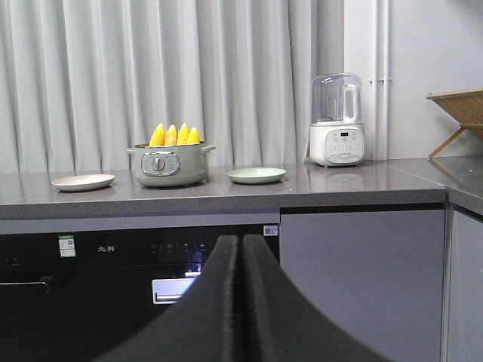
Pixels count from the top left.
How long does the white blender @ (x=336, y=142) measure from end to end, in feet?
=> 1.2 feet
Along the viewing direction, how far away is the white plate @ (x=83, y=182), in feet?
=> 4.3 feet
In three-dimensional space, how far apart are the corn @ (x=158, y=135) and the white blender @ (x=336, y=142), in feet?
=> 2.2 feet
